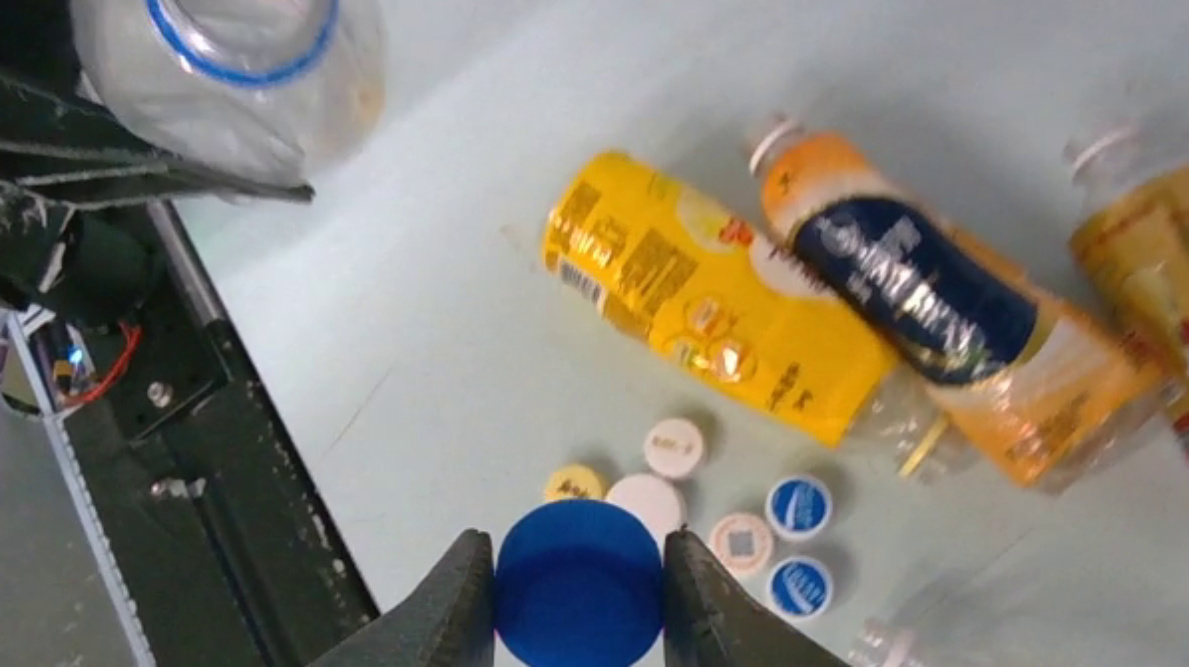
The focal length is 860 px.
Plotting raw top-origin pixel (x, y) centers on a standard y-up chart, which point sits nearer the chart's bottom, the white cap at pixel x=674, y=448 or the blue bottle cap at pixel x=580, y=574?
a. the blue bottle cap
b. the white cap
Answer: b
Does the blue bottle cap at pixel x=580, y=574 fail to be nearer the camera than the white cap at pixel x=674, y=448?
a. yes
b. no
Answer: b
